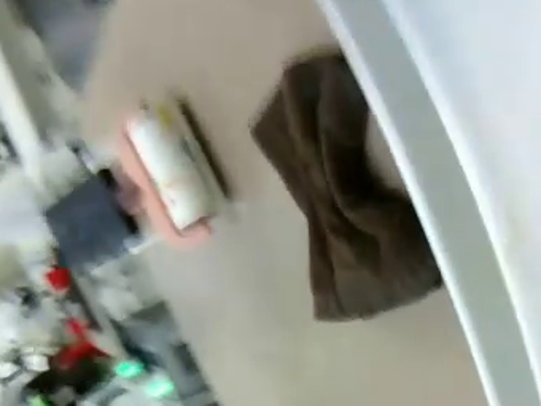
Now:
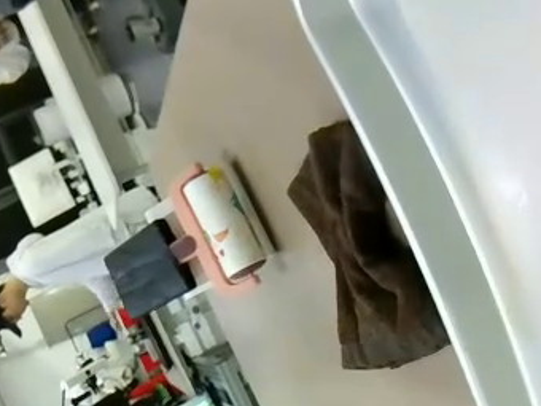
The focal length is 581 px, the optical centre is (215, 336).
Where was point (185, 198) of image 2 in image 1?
[132, 144]
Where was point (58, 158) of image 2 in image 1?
out of view
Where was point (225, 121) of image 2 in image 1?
[174, 64]
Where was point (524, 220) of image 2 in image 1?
[533, 158]
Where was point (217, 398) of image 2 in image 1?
[148, 362]
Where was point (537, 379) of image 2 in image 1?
[537, 327]
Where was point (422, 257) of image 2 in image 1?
[418, 197]
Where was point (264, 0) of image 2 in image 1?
out of view
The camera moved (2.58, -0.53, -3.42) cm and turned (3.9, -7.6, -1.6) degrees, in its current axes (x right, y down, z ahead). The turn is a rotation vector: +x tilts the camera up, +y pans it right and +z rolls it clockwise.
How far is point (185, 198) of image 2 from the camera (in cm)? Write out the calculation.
Same point in image 1: (132, 144)
Lens distortion: too large to triangulate
Estimated depth: about 56.5 cm
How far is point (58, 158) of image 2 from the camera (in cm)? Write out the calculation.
Same point in image 1: out of view, so can't triangulate
Estimated depth: about 515.2 cm
